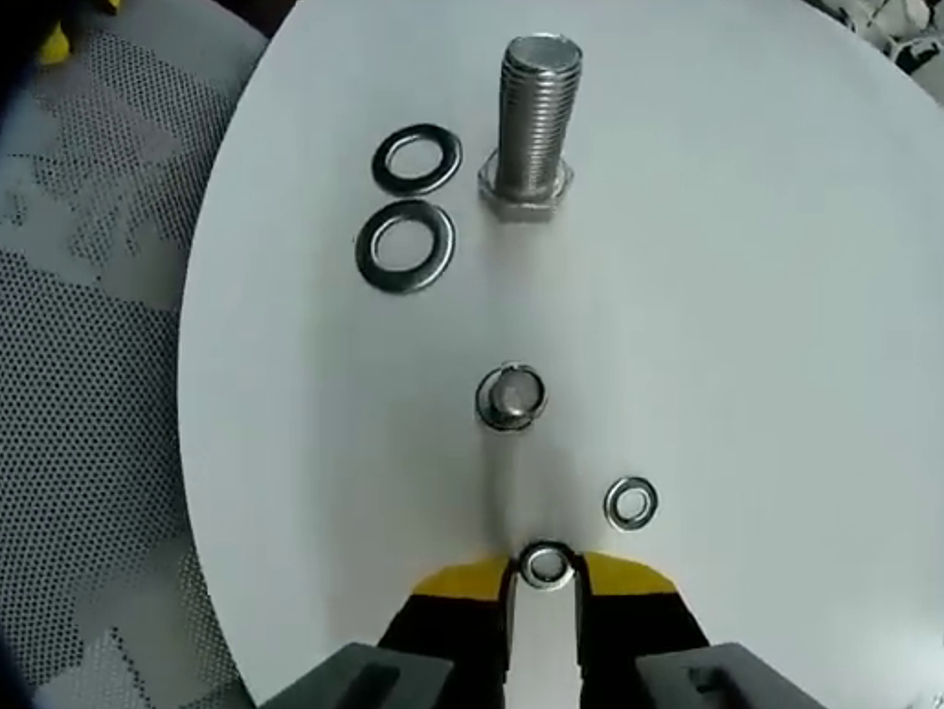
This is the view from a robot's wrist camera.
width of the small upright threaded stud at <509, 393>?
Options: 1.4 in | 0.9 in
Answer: 0.9 in
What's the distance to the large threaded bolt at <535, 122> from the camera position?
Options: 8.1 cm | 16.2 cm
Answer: 8.1 cm
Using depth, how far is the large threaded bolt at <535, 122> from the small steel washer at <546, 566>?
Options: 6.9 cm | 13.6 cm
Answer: 13.6 cm
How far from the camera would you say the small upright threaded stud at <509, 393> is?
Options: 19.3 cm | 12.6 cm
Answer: 12.6 cm
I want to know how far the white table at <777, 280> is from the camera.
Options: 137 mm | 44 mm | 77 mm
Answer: 137 mm
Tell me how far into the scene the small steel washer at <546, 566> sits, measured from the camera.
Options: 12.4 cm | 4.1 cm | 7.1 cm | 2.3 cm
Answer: 12.4 cm
